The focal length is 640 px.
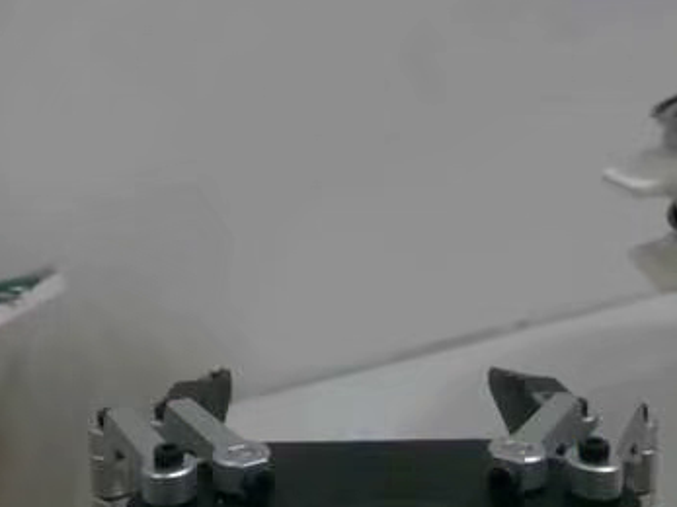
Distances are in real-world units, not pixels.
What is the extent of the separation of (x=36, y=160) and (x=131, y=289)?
7.10 inches

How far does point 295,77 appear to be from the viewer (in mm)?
672

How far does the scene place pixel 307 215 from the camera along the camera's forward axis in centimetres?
70.5

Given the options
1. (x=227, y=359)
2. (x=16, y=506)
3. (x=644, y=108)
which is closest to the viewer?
(x=644, y=108)

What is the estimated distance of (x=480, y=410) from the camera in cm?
56.2

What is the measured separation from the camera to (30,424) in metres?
0.790

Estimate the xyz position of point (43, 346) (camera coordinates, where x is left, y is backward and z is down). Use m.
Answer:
(0.353, -0.764, 0.111)

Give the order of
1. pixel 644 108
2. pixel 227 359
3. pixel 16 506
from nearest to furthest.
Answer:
pixel 644 108 < pixel 227 359 < pixel 16 506

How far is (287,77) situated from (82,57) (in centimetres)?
22.6

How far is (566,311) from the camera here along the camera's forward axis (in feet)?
2.317

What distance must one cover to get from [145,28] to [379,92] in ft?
0.851

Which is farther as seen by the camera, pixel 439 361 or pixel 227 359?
pixel 227 359

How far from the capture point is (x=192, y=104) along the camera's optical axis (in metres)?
0.686

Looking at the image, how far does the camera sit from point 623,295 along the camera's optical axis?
0.699m

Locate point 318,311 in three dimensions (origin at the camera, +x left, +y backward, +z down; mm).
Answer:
(22, -728, 64)

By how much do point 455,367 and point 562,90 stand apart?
0.305 metres

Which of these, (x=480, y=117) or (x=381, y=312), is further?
(x=381, y=312)

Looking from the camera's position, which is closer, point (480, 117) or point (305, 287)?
point (480, 117)

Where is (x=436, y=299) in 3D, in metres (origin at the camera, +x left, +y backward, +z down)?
(-0.108, -0.715, 0.050)

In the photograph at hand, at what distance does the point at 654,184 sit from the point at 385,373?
0.399m

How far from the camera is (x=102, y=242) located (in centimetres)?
72.9

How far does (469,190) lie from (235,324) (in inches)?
11.93

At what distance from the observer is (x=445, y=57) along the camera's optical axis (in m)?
0.657
